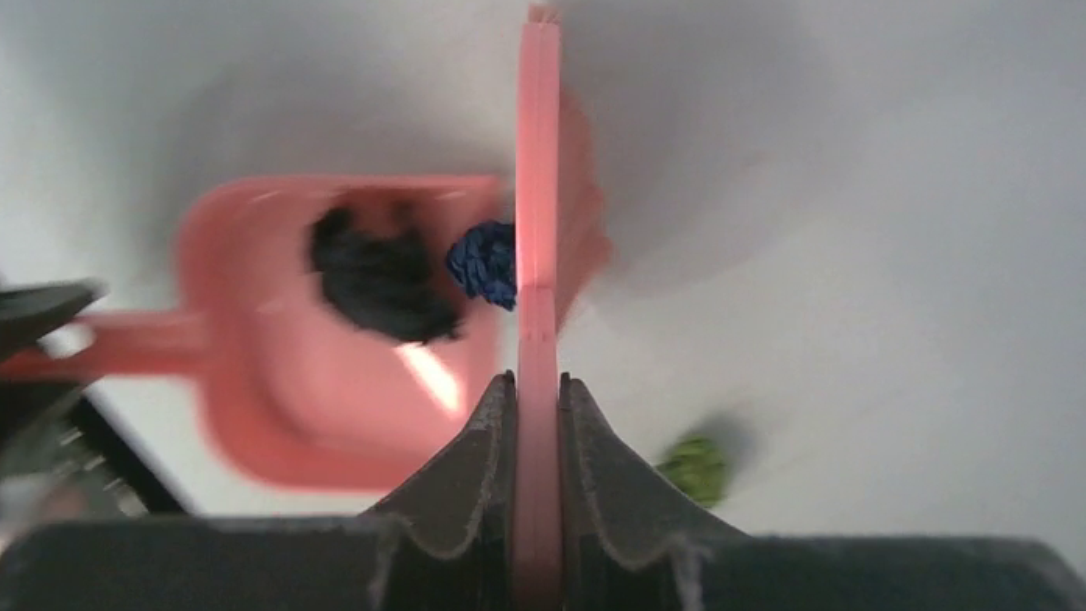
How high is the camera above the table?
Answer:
roughly 0.257 m
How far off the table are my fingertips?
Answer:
roughly 0.125 m
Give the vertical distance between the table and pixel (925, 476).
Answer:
roughly 0.000 m
